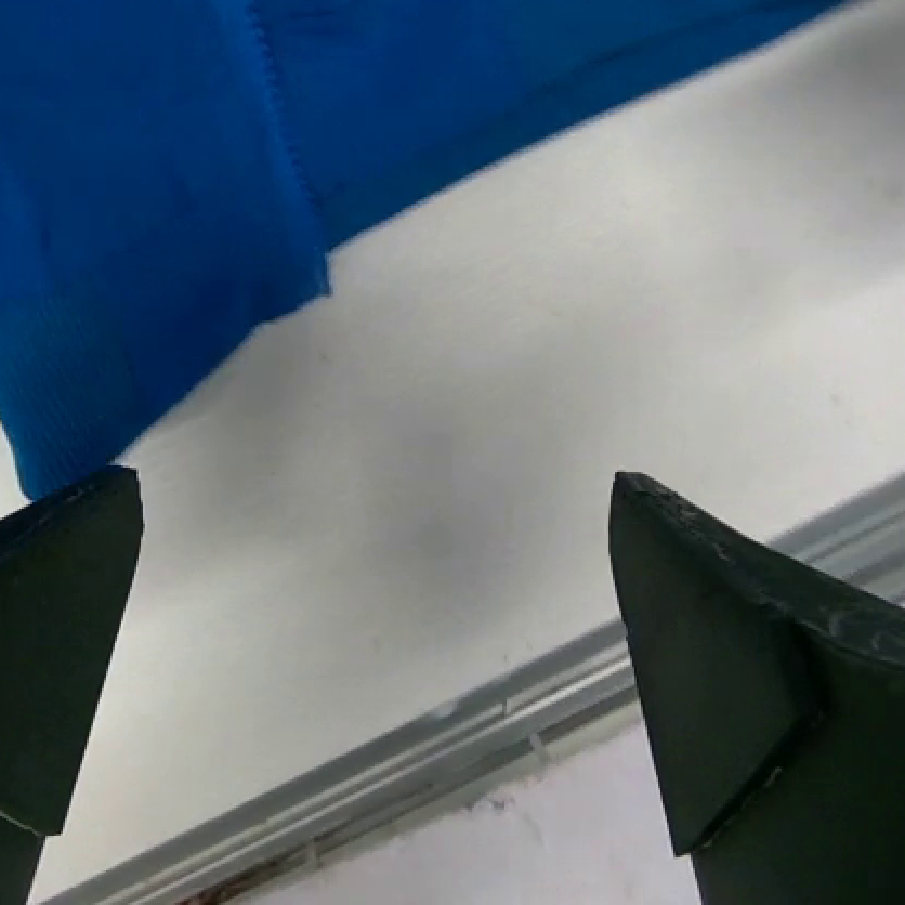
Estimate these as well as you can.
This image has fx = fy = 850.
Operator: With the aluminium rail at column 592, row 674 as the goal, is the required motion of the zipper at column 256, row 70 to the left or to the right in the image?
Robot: right
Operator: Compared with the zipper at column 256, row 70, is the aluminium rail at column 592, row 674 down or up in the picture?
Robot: down
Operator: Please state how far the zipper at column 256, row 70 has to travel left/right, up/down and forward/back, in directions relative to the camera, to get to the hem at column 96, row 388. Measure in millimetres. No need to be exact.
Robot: 34 mm left, 72 mm down, 5 mm back
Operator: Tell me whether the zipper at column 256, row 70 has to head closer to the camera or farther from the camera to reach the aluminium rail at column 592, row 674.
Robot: farther
